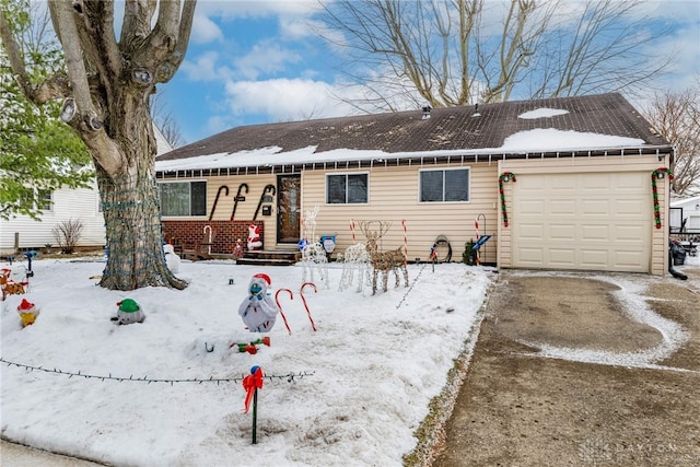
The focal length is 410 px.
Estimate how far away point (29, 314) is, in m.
4.180
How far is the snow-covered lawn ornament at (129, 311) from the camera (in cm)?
411.7
